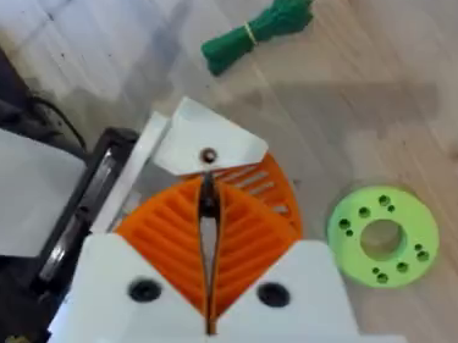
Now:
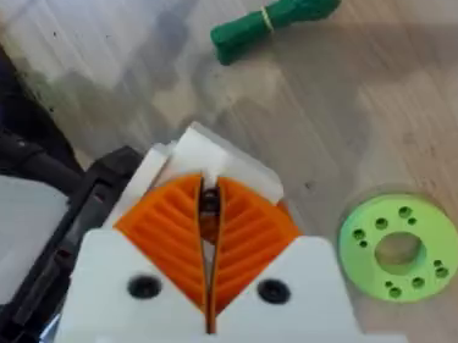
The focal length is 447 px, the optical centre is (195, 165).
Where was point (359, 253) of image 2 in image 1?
[346, 242]
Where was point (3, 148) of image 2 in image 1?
[26, 129]
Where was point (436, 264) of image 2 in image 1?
[417, 248]
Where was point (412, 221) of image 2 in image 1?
[391, 209]
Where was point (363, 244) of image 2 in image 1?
[349, 233]
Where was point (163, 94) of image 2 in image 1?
[159, 104]
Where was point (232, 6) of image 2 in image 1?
[219, 24]
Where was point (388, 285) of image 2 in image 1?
[376, 271]
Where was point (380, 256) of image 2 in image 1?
[365, 244]
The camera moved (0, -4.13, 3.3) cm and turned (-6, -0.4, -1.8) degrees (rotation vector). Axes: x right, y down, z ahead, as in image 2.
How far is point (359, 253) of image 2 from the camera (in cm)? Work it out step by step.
Match in image 1: (346, 242)
Lens distortion: small
With the camera's turn undone = (346, 242) rotated by (6, 0.4, 1.8) degrees = (346, 199)
Shift in y = 199 - 253 = -54 px
Pixels from centre = 199 - 165 = 34 px
Depth = (focal length * move down - pixels from centre * move ahead) / shift = (447 * (-4.13) - 34 * 3.3) / (-54) = (-1846.11 - 112.2) / (-54) = -1958.31 / (-54) = 36.3 cm
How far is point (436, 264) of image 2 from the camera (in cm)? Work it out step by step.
Match in image 1: (417, 248)
Lens distortion: small
With the camera's turn undone = (417, 248) rotated by (6, 0.4, 1.8) degrees = (416, 207)
Shift in y = 207 - 264 = -57 px
Pixels from centre = 207 - 165 = 42 px
Depth = (focal length * move down - pixels from centre * move ahead) / shift = (447 * (-4.13) - 42 * 3.3) / (-57) = (-1846.11 - 138.6) / (-57) = -1984.71 / (-57) = 34.8 cm
